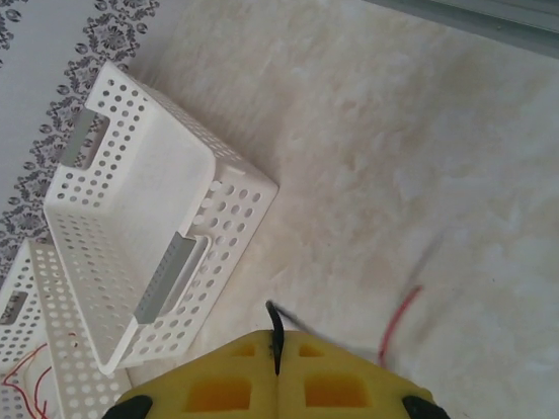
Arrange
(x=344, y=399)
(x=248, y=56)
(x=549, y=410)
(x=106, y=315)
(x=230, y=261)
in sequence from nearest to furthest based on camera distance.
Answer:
(x=344, y=399) < (x=549, y=410) < (x=230, y=261) < (x=106, y=315) < (x=248, y=56)

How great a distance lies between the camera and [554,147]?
217 mm

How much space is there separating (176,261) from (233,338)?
99mm

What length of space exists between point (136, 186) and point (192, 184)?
0.124 m

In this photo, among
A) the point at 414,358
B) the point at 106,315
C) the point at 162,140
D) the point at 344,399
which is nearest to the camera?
the point at 344,399

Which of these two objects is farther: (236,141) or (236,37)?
(236,37)

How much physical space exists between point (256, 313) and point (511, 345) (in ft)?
0.629

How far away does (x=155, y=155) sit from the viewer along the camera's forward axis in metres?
0.501

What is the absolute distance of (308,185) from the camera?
12.97 inches

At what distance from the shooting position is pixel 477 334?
22.4cm

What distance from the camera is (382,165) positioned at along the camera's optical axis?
0.286 meters

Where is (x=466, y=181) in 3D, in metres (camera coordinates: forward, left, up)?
(0.245, -0.115, 0.017)

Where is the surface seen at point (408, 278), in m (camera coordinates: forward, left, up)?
(0.258, -0.083, -0.045)

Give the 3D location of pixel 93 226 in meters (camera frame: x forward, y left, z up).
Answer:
(0.514, 0.242, -0.022)

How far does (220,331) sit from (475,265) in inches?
8.96

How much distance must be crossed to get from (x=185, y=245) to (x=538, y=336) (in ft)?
0.737

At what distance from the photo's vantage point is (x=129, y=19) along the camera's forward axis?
0.510 metres

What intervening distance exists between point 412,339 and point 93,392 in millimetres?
325

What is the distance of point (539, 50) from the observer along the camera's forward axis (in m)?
0.240

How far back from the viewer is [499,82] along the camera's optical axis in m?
0.243

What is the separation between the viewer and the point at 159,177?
48.5cm

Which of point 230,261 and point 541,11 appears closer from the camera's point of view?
point 541,11

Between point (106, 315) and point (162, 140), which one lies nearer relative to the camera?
point (106, 315)
